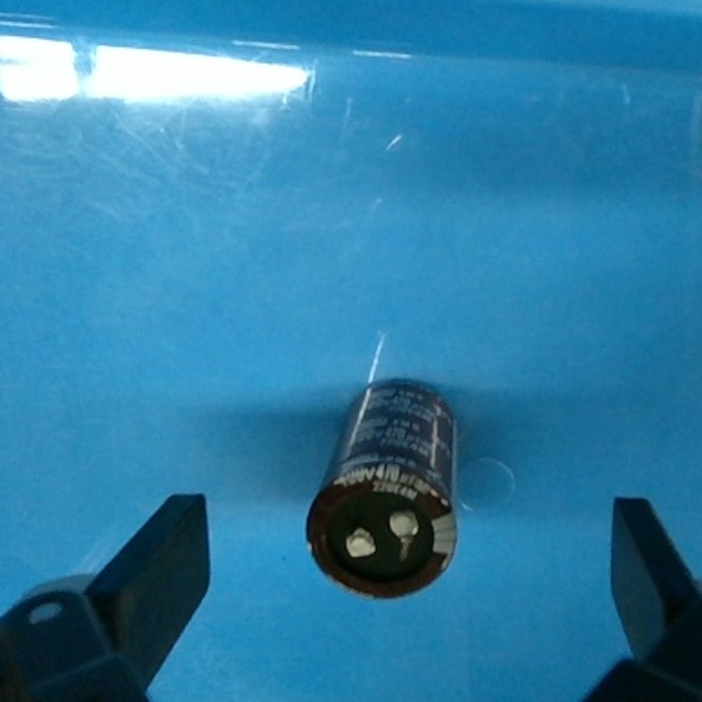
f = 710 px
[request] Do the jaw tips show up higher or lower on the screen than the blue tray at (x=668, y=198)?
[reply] Lower
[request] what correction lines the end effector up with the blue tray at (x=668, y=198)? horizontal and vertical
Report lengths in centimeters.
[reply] Right: 6.2cm / up: 8.0cm
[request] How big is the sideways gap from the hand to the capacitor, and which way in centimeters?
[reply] Left: 0.4cm
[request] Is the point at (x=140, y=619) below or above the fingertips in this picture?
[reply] Below
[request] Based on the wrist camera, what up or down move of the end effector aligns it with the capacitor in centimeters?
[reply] Up: 1.6cm
